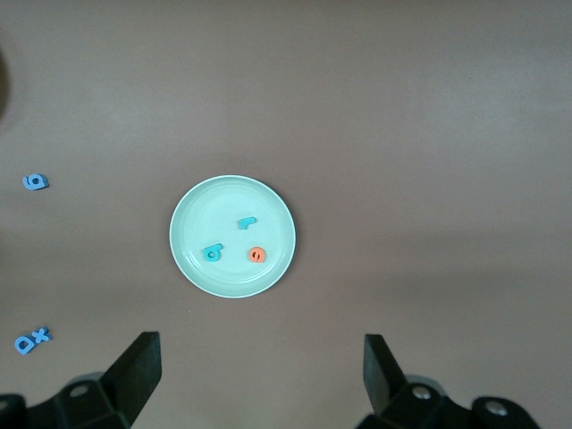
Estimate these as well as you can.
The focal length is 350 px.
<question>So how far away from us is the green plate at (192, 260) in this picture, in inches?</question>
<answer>It's roughly 22.4 inches from the lens.</answer>
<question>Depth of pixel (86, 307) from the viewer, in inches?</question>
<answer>That's 23.5 inches.</answer>
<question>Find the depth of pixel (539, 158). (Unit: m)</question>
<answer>It's 0.545 meters away.</answer>
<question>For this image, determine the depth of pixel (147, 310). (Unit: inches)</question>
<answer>Roughly 23.4 inches.</answer>
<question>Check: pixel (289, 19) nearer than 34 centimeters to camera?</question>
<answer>nope</answer>
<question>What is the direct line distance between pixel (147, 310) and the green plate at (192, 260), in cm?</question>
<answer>It comes to 12.7 centimeters.</answer>
